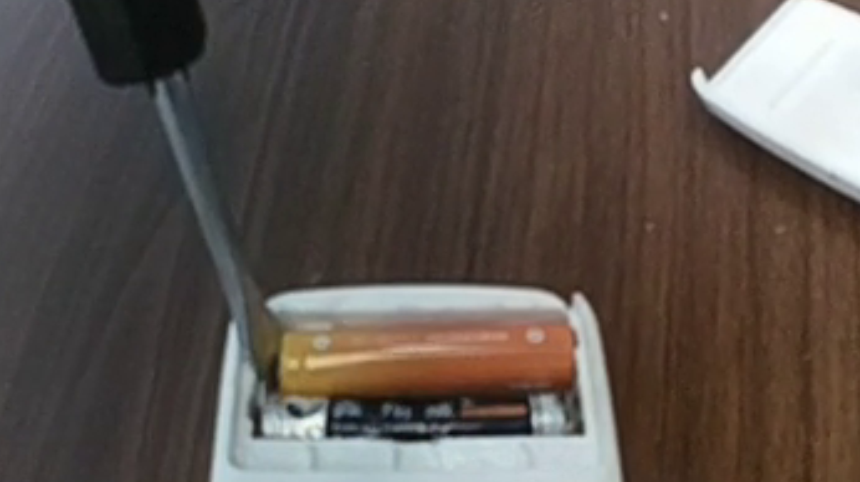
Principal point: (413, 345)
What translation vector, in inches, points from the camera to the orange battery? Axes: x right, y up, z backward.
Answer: 0.2, -0.1, -4.6
